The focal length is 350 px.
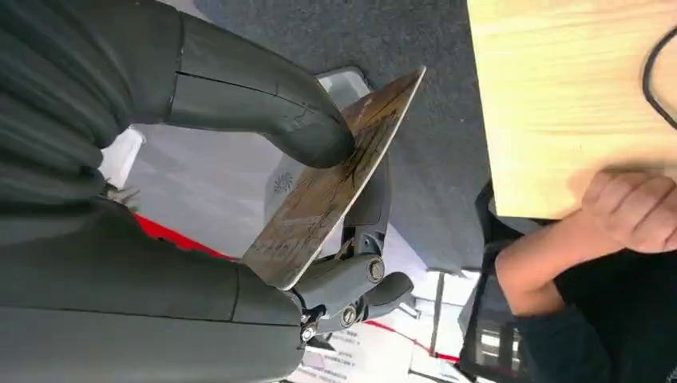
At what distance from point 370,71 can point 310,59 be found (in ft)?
0.86

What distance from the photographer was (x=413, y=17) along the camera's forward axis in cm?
115.6

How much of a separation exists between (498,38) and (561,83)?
74 millimetres

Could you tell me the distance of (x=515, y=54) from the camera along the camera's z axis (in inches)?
11.00

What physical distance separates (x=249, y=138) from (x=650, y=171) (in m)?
1.96

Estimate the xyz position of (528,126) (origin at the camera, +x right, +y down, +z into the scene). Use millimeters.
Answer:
(193, -69, 349)

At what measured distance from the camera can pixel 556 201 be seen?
1.515 feet

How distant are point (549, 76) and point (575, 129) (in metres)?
0.08

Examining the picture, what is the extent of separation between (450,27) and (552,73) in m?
1.00

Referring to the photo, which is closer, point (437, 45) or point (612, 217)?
point (612, 217)

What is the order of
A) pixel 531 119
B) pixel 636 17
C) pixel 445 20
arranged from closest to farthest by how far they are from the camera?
pixel 636 17 → pixel 531 119 → pixel 445 20

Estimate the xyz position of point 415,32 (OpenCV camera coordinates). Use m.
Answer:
(0.269, -0.568, 1.208)

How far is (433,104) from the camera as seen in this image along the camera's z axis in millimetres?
1533

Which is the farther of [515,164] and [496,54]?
[515,164]

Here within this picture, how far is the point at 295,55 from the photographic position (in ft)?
4.83

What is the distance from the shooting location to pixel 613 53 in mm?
257

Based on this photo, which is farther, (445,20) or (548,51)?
(445,20)

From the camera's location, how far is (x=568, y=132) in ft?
1.12

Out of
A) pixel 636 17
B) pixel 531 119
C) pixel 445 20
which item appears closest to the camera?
pixel 636 17

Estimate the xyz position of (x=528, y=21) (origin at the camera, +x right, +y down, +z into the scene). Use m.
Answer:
(0.140, -0.127, 0.252)

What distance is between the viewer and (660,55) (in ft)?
0.82

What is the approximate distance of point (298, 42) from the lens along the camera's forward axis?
1.40 meters

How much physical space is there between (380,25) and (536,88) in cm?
104.7
